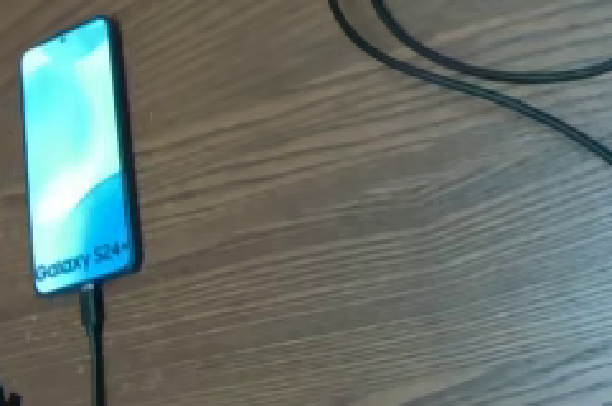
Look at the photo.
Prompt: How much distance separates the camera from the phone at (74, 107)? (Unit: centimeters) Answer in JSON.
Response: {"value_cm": 49.5}

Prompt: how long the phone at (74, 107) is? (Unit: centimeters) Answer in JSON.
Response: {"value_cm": 15.4}

